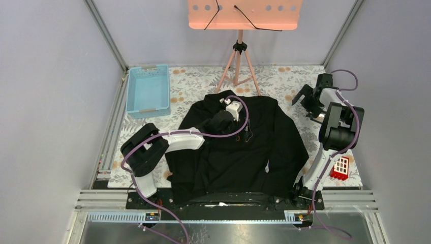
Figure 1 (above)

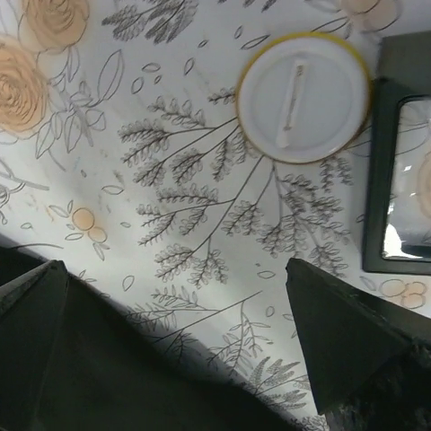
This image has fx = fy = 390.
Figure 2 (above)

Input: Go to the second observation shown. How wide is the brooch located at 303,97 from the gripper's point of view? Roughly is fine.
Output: 43 millimeters
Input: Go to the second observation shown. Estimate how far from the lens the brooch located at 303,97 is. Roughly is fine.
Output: 127 millimeters
